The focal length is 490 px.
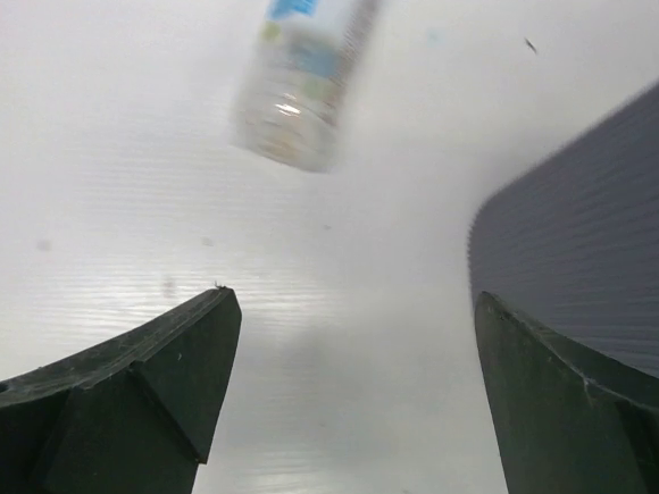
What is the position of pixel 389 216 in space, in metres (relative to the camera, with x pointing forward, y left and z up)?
(0.338, -0.042, 0.021)

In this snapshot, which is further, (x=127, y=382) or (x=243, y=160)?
(x=243, y=160)

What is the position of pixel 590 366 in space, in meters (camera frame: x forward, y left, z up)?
(0.083, -0.046, -0.021)

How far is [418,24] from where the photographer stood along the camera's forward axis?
1.200ft

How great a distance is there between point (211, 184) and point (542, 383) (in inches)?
10.55

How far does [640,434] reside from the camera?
0.055 meters

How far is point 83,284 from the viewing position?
30.0 cm

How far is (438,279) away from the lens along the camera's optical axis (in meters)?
0.337

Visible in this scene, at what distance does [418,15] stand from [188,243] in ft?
0.783

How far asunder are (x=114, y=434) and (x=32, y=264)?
0.832 feet

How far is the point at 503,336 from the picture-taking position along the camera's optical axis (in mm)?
113

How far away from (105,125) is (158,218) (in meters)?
0.067

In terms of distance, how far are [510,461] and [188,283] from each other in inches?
9.44

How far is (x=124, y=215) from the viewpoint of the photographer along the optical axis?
310 mm

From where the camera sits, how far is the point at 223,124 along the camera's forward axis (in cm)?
32.9

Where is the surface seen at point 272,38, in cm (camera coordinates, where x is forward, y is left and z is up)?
(28.7, 3.3, 12.1)

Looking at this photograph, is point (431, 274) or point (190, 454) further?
point (431, 274)

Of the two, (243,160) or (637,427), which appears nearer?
(637,427)

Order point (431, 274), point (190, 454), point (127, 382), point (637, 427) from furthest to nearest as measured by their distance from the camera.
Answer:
point (431, 274) → point (190, 454) → point (127, 382) → point (637, 427)

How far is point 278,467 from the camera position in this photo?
0.301 metres

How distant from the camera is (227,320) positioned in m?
0.143

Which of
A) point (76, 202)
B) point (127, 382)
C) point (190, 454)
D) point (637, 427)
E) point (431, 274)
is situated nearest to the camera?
point (637, 427)

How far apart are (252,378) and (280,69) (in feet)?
0.600
